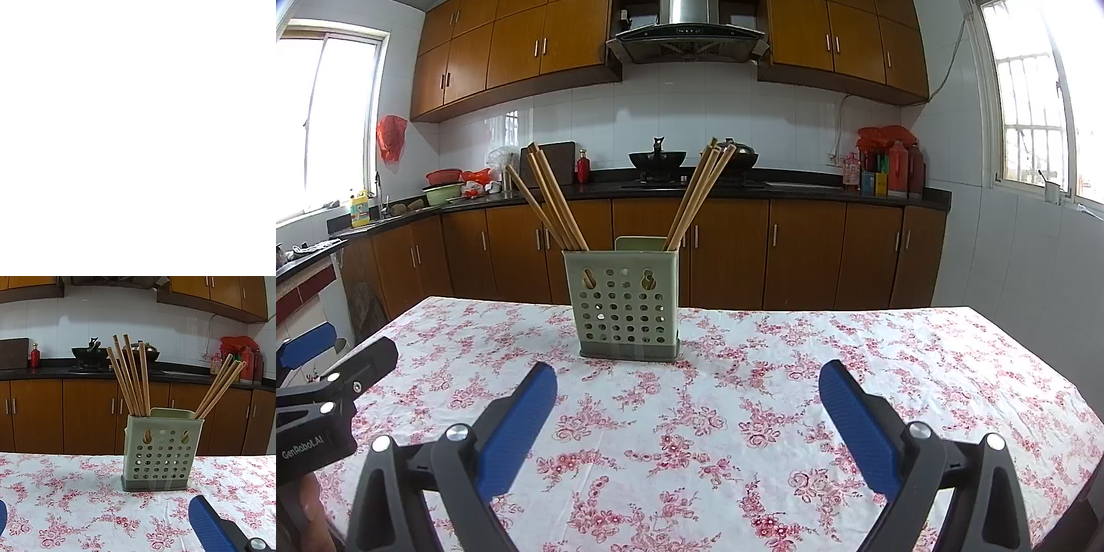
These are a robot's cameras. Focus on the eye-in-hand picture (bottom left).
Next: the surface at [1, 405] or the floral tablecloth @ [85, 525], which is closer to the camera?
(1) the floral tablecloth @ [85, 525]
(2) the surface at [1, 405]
1
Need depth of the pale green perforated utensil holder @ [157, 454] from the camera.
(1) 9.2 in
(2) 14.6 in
2
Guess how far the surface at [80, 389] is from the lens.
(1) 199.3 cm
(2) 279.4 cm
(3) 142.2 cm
3
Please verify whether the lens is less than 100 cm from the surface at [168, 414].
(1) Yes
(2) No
1
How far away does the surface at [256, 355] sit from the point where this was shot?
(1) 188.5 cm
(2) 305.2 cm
1
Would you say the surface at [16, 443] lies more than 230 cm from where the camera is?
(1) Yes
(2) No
2
